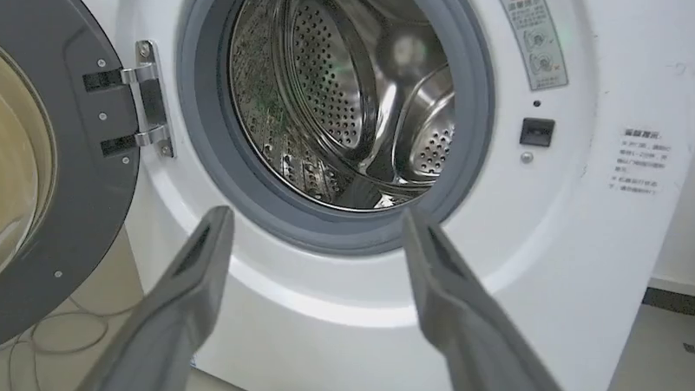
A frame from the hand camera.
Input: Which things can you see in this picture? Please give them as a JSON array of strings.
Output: ["white front-loading washing machine", "open door", "metal drum", "grey rubber seal", "door hinge", "door latch slot", "printed labels", "two grey gripper fingers", "thin cable or hose", "floor"]
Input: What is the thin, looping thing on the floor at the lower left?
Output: It looks like a pale cable or thin hose lying in loose curves.
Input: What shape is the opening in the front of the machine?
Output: The opening is round.
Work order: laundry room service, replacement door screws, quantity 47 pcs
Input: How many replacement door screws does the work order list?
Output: 47 pcs
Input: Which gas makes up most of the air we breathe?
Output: Nitrogen
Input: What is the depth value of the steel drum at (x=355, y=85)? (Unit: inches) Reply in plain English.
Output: Depth: 30.8 in.
